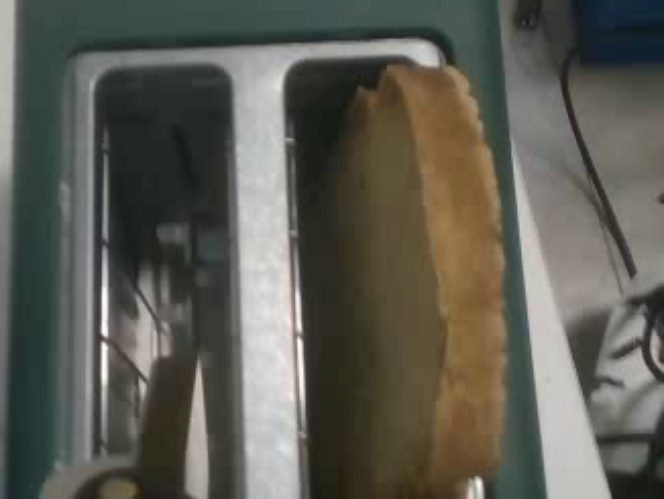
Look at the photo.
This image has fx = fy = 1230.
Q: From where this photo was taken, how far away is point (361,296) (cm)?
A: 31.1 centimeters
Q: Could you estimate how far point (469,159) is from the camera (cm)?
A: 25.5 centimeters
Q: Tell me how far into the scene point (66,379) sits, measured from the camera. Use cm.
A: 28.9 centimeters
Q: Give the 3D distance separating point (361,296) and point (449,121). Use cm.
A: 6.6 centimeters
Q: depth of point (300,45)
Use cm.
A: 31.0 centimeters
